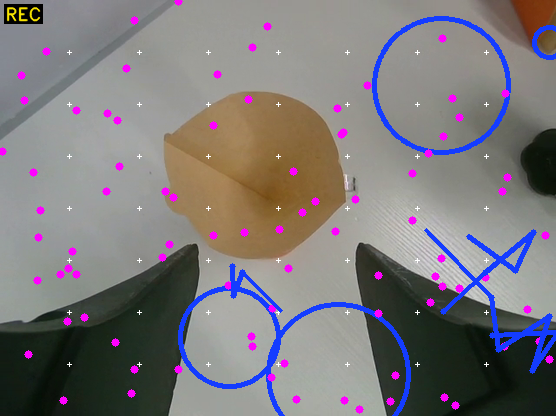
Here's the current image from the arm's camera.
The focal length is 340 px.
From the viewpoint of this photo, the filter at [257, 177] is 272 mm away.
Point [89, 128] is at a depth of 462 mm.
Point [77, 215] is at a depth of 440 mm.
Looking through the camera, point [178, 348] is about 121 mm away.
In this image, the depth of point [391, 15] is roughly 486 mm.
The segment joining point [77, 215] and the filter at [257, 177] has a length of 301 mm.
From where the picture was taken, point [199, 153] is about 231 mm away.
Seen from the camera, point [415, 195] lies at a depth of 437 mm.
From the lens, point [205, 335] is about 410 mm away.
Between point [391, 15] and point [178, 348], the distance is 532 mm.
